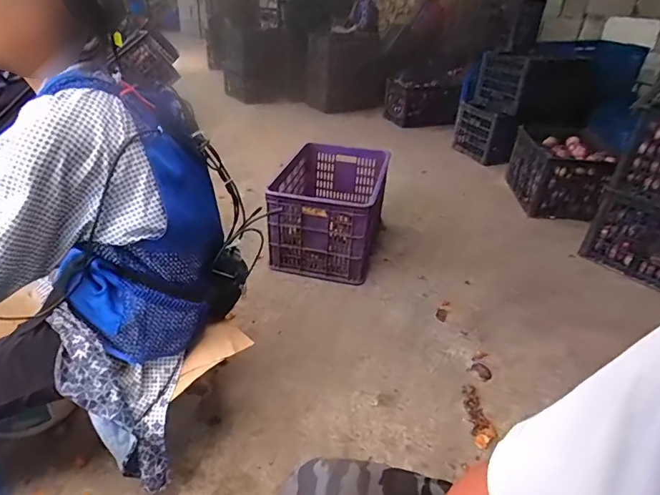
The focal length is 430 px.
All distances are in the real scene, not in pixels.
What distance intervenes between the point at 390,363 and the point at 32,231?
0.919 metres

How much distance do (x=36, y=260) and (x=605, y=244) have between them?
1876 mm

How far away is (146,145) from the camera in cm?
68.9

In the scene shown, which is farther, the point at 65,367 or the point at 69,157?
the point at 65,367

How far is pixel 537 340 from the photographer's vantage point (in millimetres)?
1309

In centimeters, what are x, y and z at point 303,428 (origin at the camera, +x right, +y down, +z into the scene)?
(-6.4, 42.5, 100.7)

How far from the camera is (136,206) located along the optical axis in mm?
680

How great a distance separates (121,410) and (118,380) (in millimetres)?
52

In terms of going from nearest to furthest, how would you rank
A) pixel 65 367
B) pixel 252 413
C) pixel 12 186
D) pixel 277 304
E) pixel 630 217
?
pixel 12 186
pixel 65 367
pixel 252 413
pixel 277 304
pixel 630 217

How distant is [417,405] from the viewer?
3.550 feet

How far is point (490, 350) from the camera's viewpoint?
1.275 m

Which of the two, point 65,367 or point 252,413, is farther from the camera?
point 252,413

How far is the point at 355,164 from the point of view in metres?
1.871

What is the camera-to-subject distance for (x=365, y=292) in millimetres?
1508

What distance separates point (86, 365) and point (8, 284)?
0.178 m

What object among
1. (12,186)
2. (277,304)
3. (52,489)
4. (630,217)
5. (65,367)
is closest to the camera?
(12,186)

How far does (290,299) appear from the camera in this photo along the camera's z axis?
1.408m

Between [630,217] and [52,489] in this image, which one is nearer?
[52,489]

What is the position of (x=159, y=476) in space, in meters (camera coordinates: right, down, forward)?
(-0.319, 0.425, 0.779)

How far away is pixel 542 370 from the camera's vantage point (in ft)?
4.065

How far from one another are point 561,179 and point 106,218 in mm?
2064

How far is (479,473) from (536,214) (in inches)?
81.69

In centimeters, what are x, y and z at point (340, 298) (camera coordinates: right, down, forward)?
(3.0, 17.1, 143.7)
